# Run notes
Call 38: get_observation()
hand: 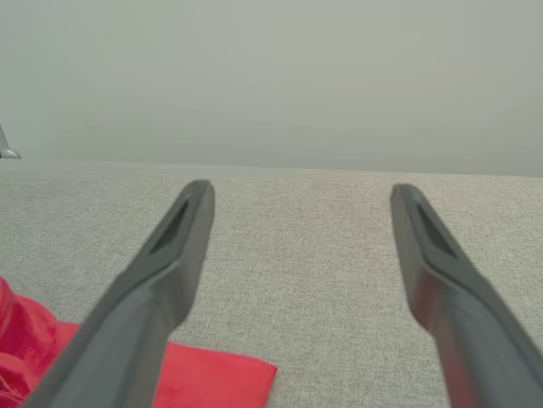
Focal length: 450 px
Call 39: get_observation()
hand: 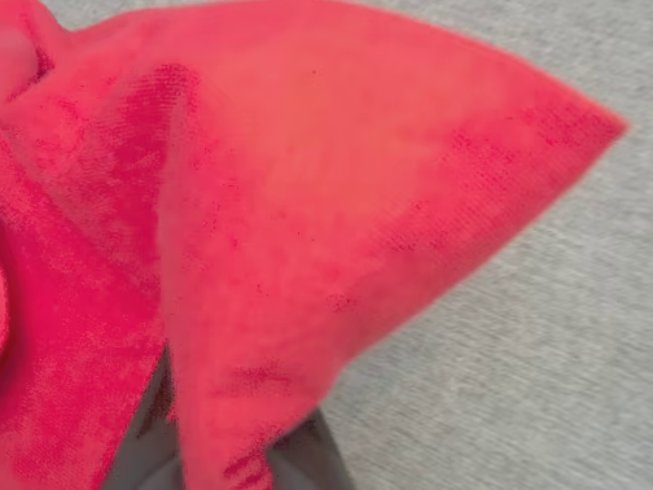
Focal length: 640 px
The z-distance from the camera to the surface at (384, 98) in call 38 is six hundred thirty-one millimetres.
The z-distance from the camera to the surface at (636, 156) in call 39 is one hundred eighty-seven millimetres.
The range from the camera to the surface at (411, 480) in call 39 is one hundred sixty-two millimetres.
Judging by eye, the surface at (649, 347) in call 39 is one hundred seventy millimetres from the camera.
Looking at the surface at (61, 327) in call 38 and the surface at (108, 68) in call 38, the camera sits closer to the surface at (61, 327) in call 38.
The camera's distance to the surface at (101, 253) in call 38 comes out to three hundred seventy-one millimetres.
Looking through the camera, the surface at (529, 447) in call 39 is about one hundred sixty-three millimetres away.
